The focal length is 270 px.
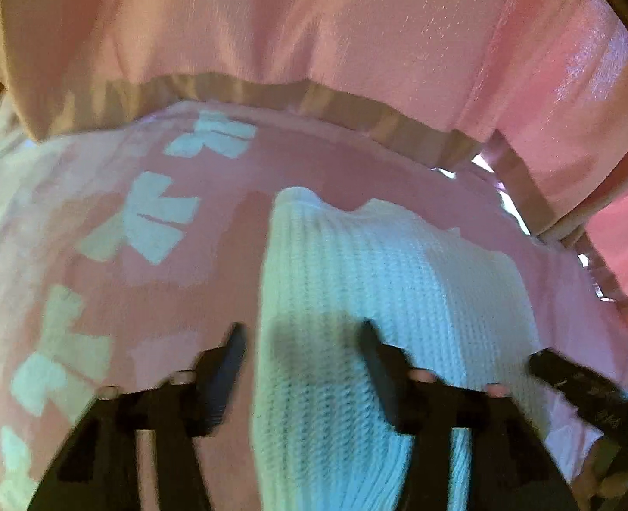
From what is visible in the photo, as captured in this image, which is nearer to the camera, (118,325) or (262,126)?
(118,325)

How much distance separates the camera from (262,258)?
20.6 cm

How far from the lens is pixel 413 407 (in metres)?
0.067

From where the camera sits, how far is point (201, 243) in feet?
0.645

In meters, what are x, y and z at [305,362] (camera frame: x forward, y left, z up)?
(0.118, 0.004, -0.050)

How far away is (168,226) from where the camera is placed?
0.196m

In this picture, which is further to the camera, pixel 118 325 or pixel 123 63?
pixel 123 63

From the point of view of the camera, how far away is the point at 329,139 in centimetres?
31.5

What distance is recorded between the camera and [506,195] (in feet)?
1.303

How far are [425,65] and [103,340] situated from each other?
1.293 feet

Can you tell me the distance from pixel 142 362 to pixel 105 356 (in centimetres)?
3.0

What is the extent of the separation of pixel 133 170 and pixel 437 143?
0.385 meters

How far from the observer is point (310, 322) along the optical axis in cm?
12.8

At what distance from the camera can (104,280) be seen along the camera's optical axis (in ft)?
0.504

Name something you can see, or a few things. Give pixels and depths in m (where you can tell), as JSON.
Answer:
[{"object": "folded white knitted garment", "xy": [370, 304]}, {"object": "tan hem", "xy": [258, 89], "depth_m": 0.262}]

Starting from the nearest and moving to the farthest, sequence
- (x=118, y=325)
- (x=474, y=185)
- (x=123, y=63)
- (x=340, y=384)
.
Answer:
1. (x=340, y=384)
2. (x=118, y=325)
3. (x=123, y=63)
4. (x=474, y=185)

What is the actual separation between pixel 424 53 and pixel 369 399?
31.7 centimetres

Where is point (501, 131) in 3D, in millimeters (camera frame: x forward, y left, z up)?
(332, -324, 211)
